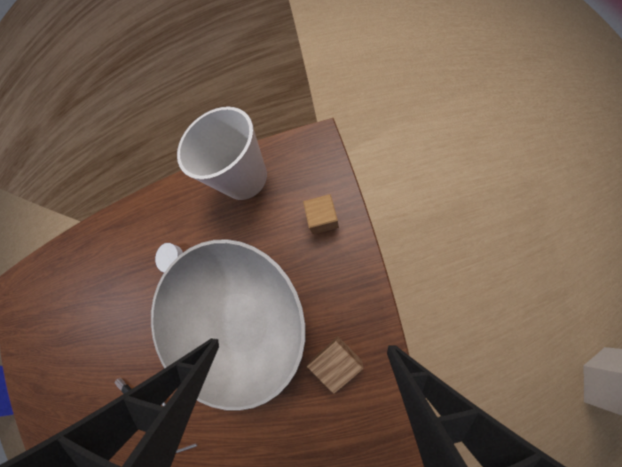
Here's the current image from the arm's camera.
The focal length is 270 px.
- I want to know how far the cap @ (167,256) is from the camera. [cm]
- Estimated at 28.6 cm.
- For this image, determine the depth of the block @ (335,365). [cm]
- About 21.3 cm.
- What is the distance between the camera and the bowl @ (233,314)? [cm]
- Roughly 26.7 cm from the viewpoint.
